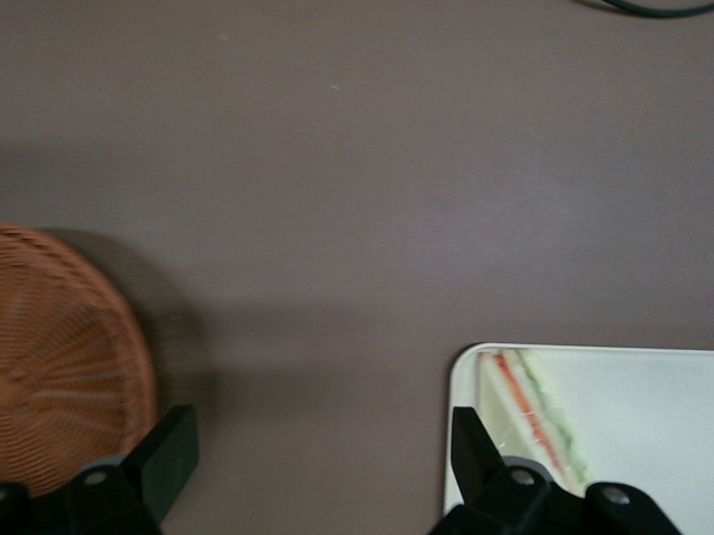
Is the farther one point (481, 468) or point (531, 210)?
point (531, 210)

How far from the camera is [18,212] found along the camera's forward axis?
38.1 cm

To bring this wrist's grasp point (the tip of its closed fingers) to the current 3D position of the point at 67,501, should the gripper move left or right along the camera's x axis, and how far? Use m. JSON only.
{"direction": "left", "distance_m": 0.053}

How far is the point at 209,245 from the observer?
38.5 centimetres

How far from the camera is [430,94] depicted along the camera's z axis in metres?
0.38

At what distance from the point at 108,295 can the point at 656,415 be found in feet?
1.57

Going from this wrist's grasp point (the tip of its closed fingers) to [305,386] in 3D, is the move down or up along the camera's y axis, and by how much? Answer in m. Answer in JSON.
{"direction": "down", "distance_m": 0.049}

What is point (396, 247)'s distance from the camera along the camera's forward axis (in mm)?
387

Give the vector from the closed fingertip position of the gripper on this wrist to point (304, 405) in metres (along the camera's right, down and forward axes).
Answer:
(-0.038, 0.067, 0.226)

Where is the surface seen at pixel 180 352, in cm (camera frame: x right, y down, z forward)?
(-16.1, 7.1, 38.7)

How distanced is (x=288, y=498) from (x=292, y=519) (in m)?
0.02

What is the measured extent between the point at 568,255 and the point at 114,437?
16.96 inches

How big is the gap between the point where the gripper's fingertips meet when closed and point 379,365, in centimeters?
23.0

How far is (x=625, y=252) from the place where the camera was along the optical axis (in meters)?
0.39

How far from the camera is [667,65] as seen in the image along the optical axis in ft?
1.27

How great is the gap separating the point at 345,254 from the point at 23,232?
0.25 meters

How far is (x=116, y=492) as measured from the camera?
9.8 cm

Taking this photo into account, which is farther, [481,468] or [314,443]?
[314,443]

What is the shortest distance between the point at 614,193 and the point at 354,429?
0.32 m

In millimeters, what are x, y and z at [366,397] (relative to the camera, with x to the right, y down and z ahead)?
(6, 112, 390)

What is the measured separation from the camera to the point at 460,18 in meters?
0.38

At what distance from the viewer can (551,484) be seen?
10.9 cm

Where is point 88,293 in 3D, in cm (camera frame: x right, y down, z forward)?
(-21.8, 1.6, 34.5)

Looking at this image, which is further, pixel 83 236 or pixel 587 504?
pixel 83 236

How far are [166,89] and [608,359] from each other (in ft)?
1.52
